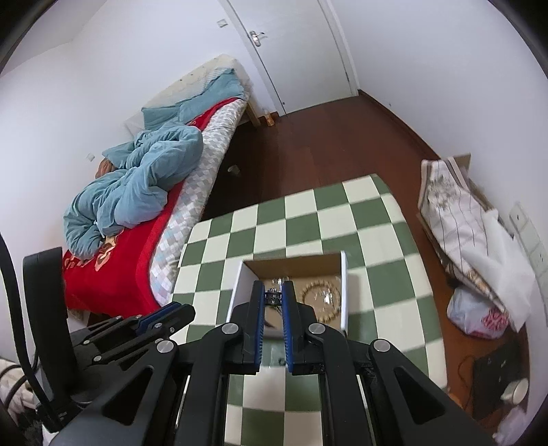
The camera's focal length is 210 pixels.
how far away is the surface at (293, 272) from the camera in this shot
=> ~38.1 centimetres
Work out how far the surface at (420, 277) is from the surface at (239, 124).
=> ~244.3 centimetres
Camera-to-surface at (123, 139) range?
=> ~202.2 centimetres
